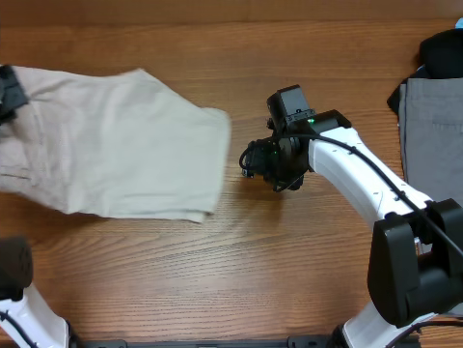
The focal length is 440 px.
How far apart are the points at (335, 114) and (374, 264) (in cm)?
23.8
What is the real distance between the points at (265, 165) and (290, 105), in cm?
13.6
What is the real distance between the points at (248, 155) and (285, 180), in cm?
8.2
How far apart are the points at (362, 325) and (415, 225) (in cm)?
21.1
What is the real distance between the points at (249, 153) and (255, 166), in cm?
3.8
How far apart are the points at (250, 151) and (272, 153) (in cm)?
5.5
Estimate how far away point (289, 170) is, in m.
0.750
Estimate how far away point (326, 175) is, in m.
0.601
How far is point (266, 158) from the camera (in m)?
0.791
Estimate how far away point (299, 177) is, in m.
0.803
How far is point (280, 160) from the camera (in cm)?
74.5
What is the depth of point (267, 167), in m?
0.790
